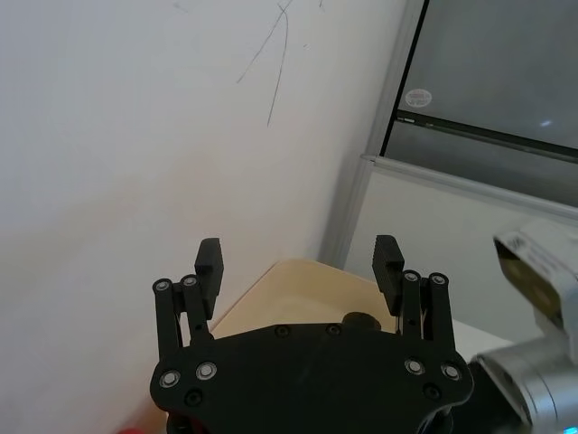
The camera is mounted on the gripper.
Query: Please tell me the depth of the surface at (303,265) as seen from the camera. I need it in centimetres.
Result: It's 61.7 cm away.
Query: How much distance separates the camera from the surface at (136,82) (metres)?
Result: Somewhere near 0.196 m.
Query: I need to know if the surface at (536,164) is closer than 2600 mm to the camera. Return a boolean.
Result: True
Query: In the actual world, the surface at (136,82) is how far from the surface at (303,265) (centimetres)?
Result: ~46.3 cm
